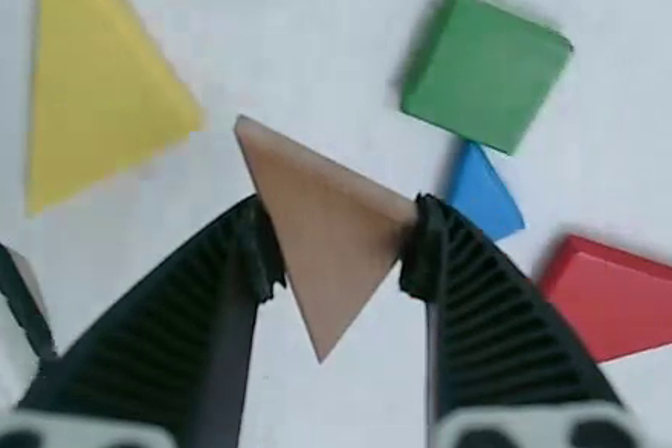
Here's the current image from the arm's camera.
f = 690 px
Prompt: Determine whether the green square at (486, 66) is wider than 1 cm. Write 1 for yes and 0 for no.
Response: 1

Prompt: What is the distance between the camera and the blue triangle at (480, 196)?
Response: 20 cm.

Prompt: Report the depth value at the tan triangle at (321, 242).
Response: 13 cm.

